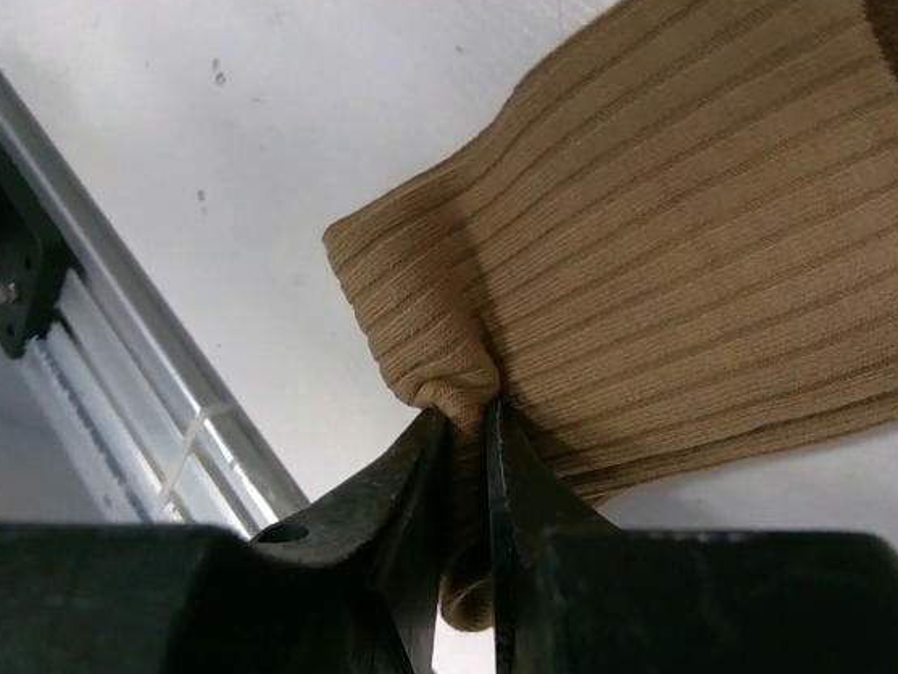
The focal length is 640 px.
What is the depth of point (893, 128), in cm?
10.0
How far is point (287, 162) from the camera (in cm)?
18.9
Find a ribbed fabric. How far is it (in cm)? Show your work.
Pixel: (710, 245)
Edge pixels: (594, 24), (788, 446)
Apparent span = sqrt((788 - 594)^2 + (446 - 24)^2) = 464 px
True span ≈ 9.0 cm
Distance = focal length * true span / apparent span = 640 * 9.0 / 464 = 12.4 cm
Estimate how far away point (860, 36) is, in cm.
10.1
